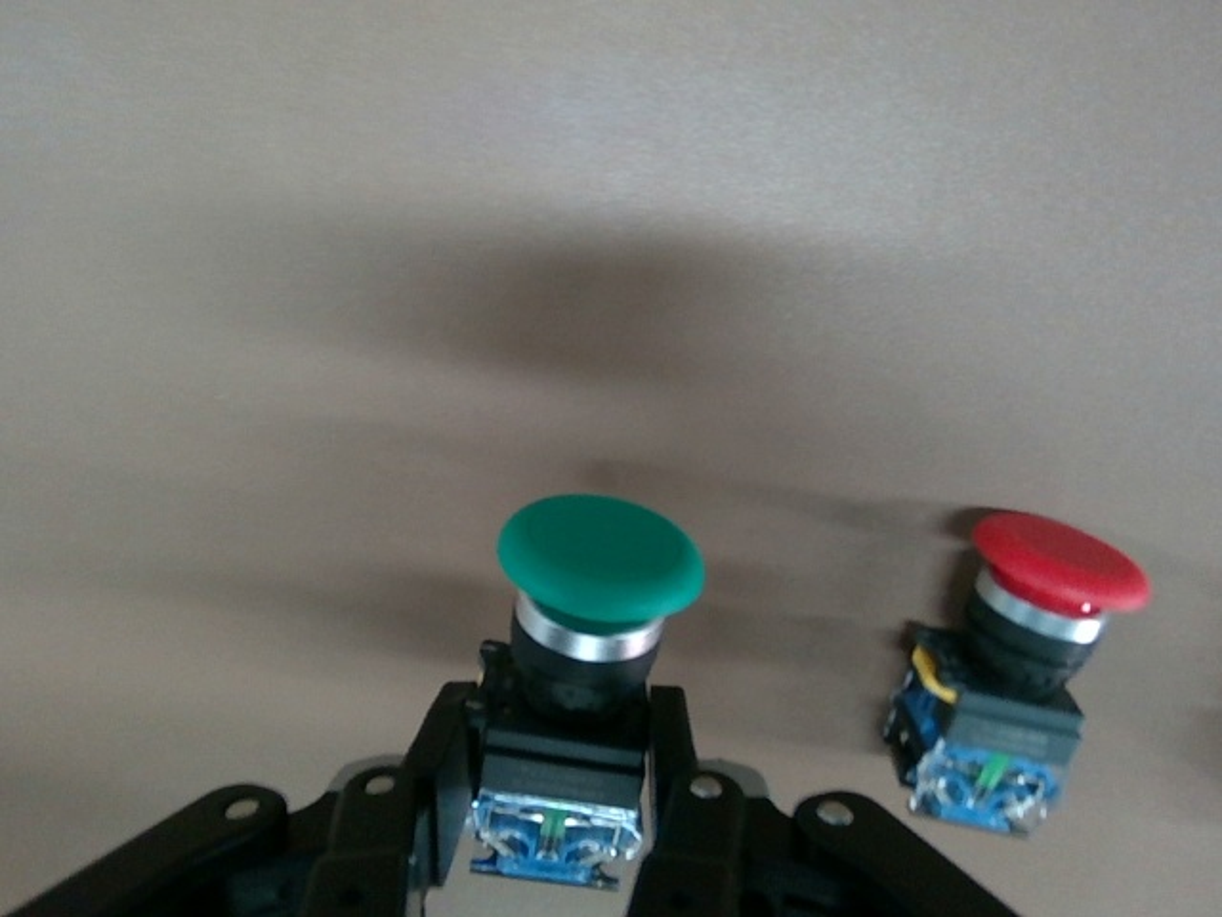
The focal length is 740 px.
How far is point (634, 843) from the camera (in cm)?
14.7
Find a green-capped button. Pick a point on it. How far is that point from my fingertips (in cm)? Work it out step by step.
Where the fingertips would meet: pixel (567, 730), depth ≈ 16.4 cm
Green-capped button: pixel (604, 562), depth ≈ 13.2 cm
Ahead = object depth - fingertip depth = 13.2 - 16.4 = -3.2 cm
Right of the fingertips ≈ 0.9 cm
Down from the fingertips ≈ -4.2 cm
Distance = √(ahead² + right² + down²) = √((-3.2)² + 0.9² + (-4.2)²) = 5.4 cm
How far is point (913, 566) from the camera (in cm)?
20.0
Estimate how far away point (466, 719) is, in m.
0.146
